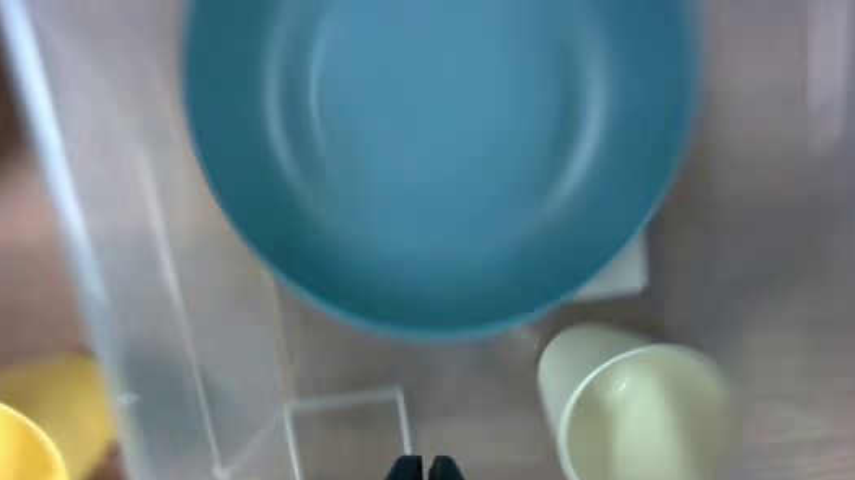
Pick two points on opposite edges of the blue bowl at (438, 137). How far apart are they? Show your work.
True span ≈ 20.8 cm
Opposite edges: (204, 169), (676, 169)
Span in the image = 676 - 204 = 472 px
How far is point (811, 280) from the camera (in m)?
0.311
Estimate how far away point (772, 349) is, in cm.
31.9
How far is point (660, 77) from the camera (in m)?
0.242
